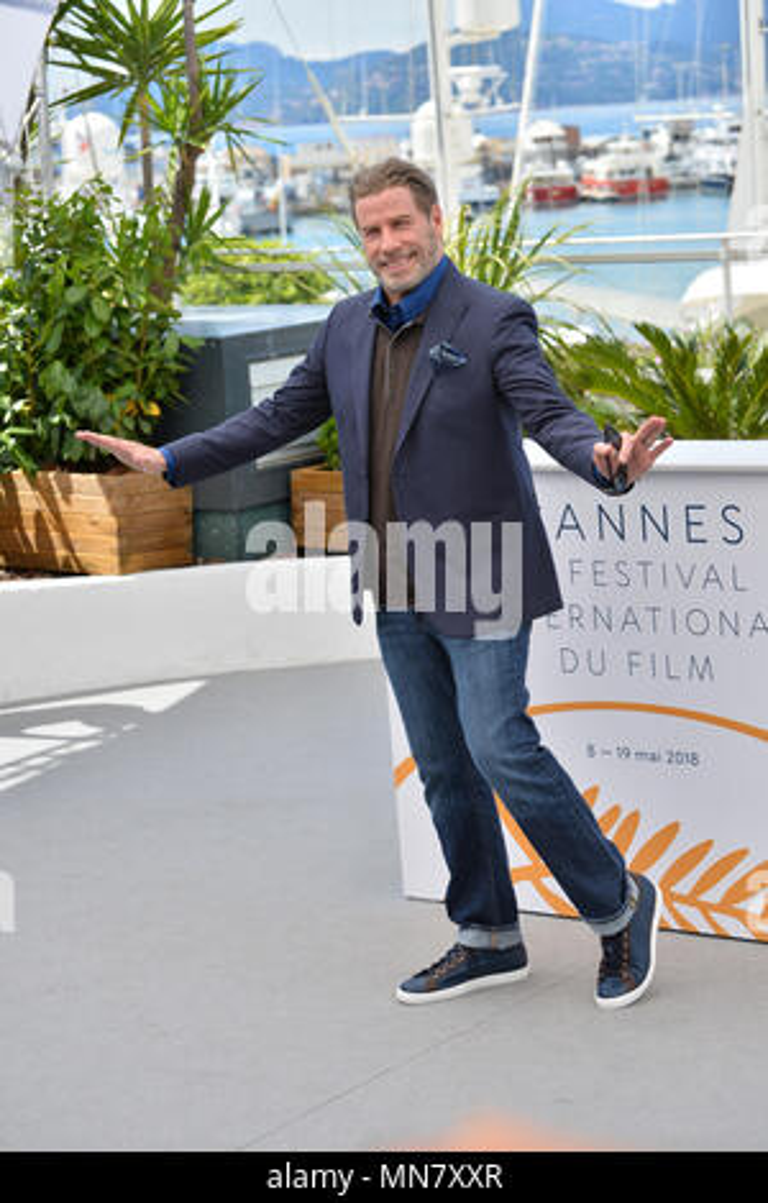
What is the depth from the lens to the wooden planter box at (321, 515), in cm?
702.0
